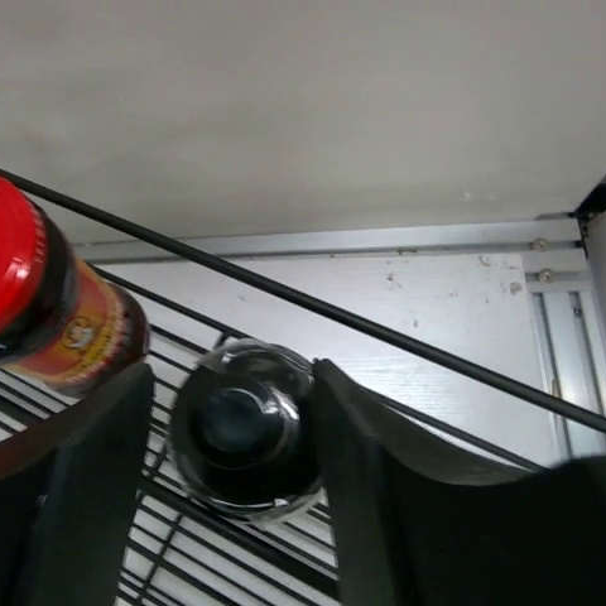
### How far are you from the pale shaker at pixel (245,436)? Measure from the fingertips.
About 0.8 inches straight-line.

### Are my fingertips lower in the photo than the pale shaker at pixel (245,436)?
No.

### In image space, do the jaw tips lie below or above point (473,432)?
The jaw tips appear above point (473,432) in the frame.

